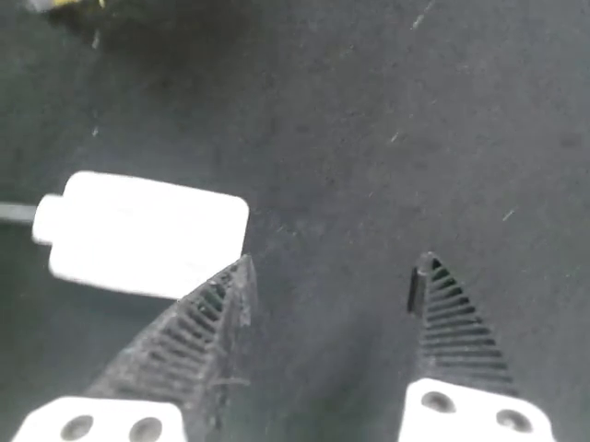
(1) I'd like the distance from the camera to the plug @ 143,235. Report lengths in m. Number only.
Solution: 0.126
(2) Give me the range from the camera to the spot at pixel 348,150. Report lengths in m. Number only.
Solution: 0.150
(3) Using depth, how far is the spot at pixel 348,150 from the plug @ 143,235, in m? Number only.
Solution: 0.075
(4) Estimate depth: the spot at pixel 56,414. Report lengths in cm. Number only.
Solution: 7.3
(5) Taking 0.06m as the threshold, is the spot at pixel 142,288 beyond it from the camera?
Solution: yes
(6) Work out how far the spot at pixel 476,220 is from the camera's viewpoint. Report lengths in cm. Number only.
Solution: 16.3
